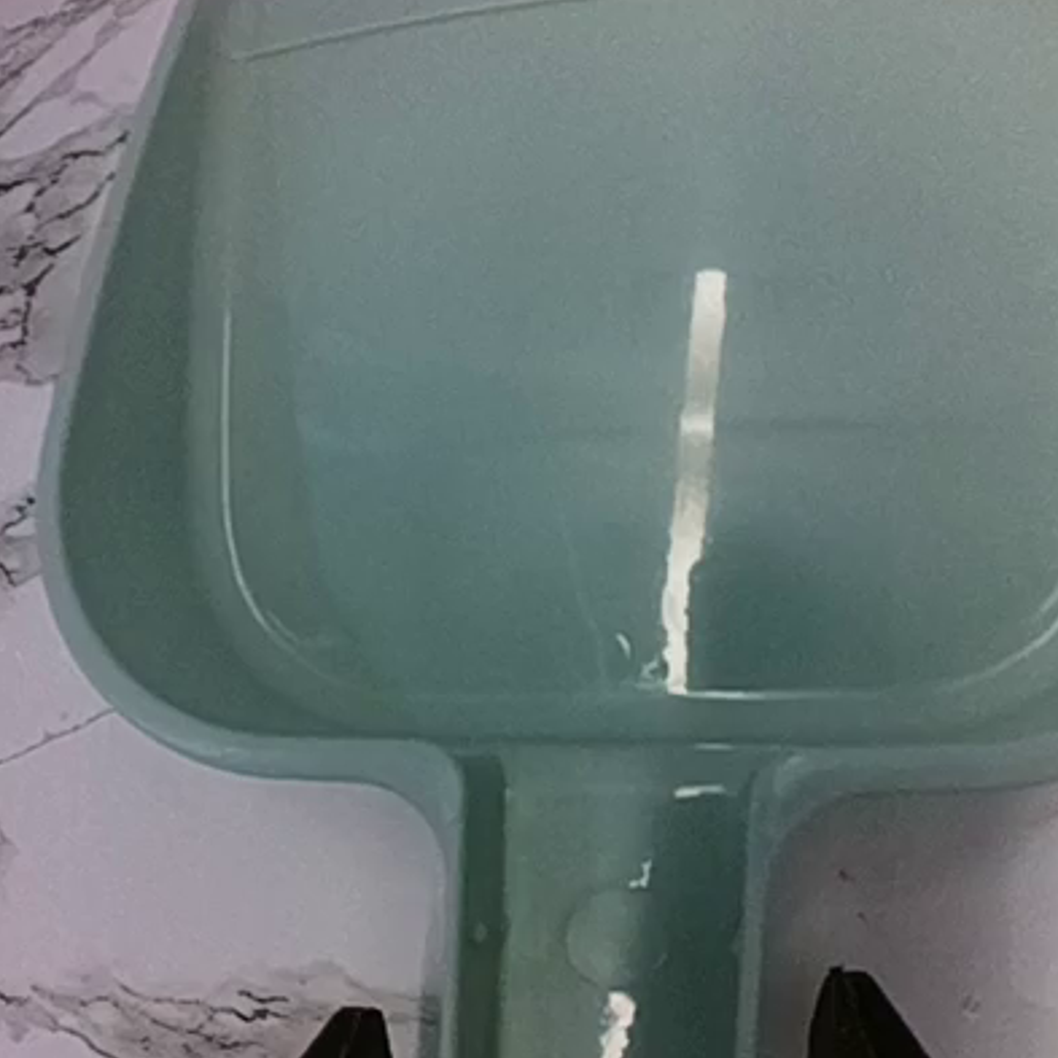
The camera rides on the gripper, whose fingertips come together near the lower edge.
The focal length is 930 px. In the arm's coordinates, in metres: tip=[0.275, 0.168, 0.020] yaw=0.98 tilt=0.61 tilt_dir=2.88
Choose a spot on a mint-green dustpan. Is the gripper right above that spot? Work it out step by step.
Mint-green dustpan: at (668, 397)
Going straight down, the gripper lands at: (565, 1051)
Gap right in the image ≈ 0.011 m
Gap up in the image ≈ 0.076 m
Image right, in the arm's axes = (cos(yaw), sin(yaw)) = (cos(0.98), sin(0.98)) = (0.557, 0.830)
Image up, in the arm's axes = (-sin(yaw), cos(yaw)) = (-0.830, 0.557)
Move = gap right × image right + gap up × image up = 0.011 × (0.557, 0.830) + 0.076 × (-0.830, 0.557) = (-0.057, 0.051) m
Target = tip + move = (0.275, 0.168) + (-0.057, 0.051) = (0.218, 0.219) m
Length of the move = √((-0.057)² + 0.051²) = 0.076 m
Lined up (within 0.02 m)? 0.076 ≥ 0.02, so no
